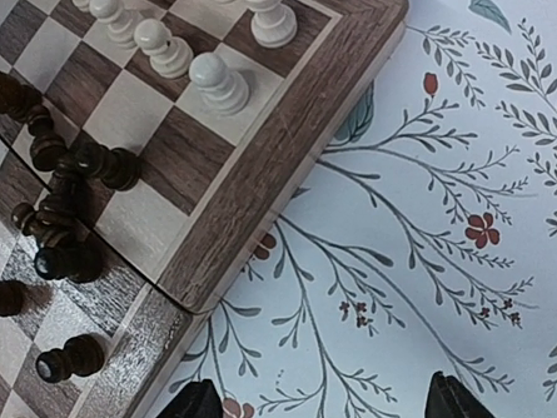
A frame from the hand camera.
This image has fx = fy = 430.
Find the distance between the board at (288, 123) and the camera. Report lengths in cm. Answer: I'd estimate 14.5 cm.
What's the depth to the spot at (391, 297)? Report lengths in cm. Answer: About 15.8 cm from the camera.
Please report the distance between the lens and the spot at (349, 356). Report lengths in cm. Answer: I'd estimate 15.9 cm.
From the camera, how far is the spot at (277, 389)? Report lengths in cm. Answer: Looks like 16.2 cm.
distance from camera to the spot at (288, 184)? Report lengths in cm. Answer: Approximately 14.8 cm.
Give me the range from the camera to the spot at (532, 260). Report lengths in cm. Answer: The depth is 14.9 cm.
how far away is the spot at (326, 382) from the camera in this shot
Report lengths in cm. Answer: Depth: 15.9 cm.
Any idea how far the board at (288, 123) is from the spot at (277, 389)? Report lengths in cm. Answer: About 10.4 cm, straight-line.
